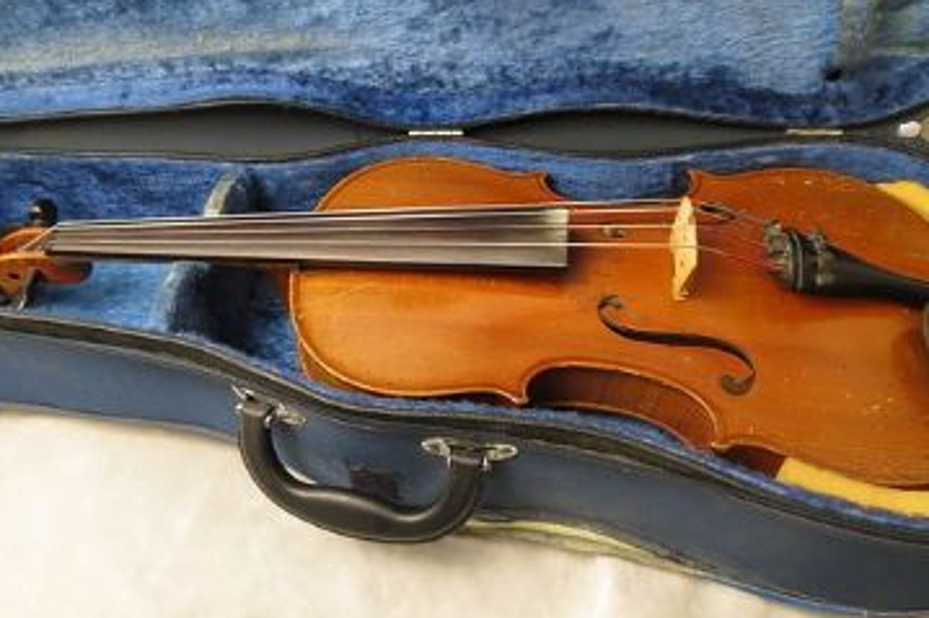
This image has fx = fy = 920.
Between the case handle at pixel 363,505 and the string at pixel 433,246, the distance is 5.5 inches.
Judging from the image, the case handle at pixel 363,505 is about 4.6 inches long.
The string at pixel 433,246 lies at roughly 19.5 inches from the camera.
In real life, the string at pixel 433,246 is about 15.5 inches long.
